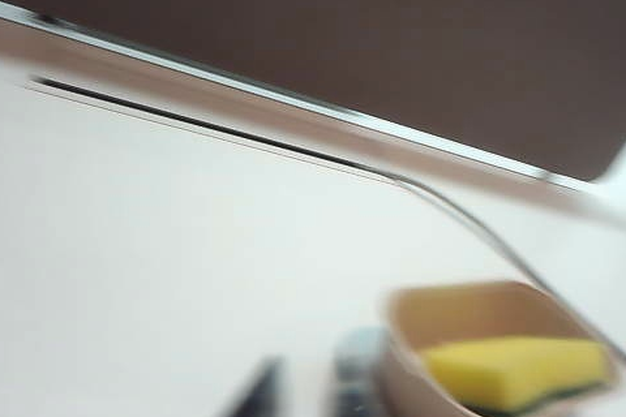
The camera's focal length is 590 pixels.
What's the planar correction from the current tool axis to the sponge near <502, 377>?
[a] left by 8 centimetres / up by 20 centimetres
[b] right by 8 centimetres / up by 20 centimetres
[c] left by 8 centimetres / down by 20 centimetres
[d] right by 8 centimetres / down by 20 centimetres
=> [d] right by 8 centimetres / down by 20 centimetres
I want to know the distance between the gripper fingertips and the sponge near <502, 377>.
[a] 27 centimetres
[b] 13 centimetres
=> [a] 27 centimetres
